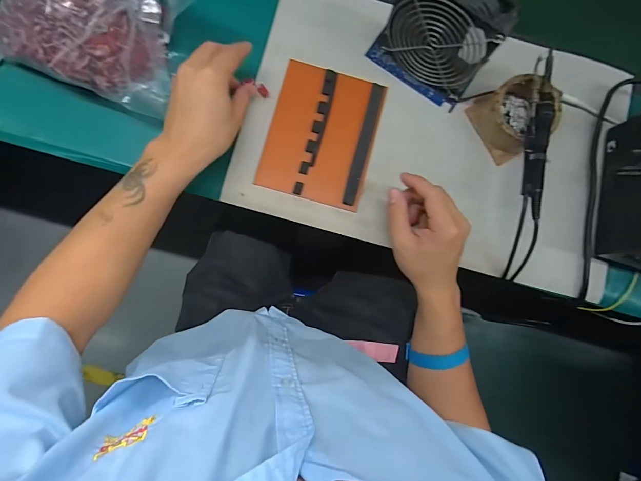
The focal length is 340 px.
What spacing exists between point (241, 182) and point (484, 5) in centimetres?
31.4

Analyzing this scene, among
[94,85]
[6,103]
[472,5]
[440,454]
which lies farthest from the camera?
[6,103]

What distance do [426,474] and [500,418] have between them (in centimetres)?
86.1

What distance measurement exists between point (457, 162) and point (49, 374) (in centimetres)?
48.5

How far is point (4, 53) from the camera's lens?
0.379m

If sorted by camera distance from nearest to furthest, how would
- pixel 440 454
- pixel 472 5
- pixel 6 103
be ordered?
1. pixel 440 454
2. pixel 472 5
3. pixel 6 103

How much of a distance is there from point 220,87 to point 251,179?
10.9 centimetres

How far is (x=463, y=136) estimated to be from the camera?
0.447m

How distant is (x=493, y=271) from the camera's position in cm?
43.1

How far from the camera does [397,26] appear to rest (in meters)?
0.393

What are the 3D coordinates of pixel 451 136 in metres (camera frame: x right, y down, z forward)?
(0.176, -0.140, 0.457)

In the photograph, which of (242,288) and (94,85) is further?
(242,288)

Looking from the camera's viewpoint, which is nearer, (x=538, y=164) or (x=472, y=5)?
(x=472, y=5)

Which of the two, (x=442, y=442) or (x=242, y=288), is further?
(x=242, y=288)

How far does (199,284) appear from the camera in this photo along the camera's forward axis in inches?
21.54

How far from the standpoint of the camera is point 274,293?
0.577 metres

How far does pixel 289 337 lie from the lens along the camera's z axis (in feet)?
1.477

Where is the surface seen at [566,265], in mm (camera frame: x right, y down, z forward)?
(318, 32, 440)

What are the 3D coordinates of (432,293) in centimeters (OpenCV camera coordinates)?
(12.7, 6.0, 38.6)

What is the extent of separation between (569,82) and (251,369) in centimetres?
56.0

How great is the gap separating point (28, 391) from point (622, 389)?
3.173 feet

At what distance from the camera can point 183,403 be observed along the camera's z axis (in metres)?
0.264

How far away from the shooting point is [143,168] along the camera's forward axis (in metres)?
0.334
